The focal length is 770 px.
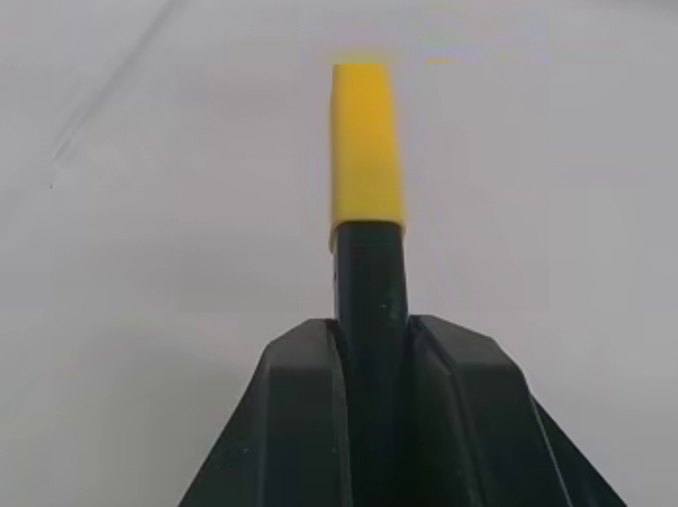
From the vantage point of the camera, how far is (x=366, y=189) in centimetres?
10.3

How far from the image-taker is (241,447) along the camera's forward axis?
69mm

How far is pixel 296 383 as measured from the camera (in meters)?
0.074

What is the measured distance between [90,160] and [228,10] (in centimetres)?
7.4

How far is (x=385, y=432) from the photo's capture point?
0.080m

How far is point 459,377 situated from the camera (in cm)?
7.3

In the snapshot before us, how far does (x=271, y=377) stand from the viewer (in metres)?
0.075

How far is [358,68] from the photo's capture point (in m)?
0.117

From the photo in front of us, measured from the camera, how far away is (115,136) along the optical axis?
0.762 ft

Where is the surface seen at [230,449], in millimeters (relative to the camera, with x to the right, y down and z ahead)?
(-10, 18, 71)

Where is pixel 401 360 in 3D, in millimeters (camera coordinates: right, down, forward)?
(7, 12, 87)

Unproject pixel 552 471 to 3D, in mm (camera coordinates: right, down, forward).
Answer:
(18, 18, 64)

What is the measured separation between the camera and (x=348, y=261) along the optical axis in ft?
0.319
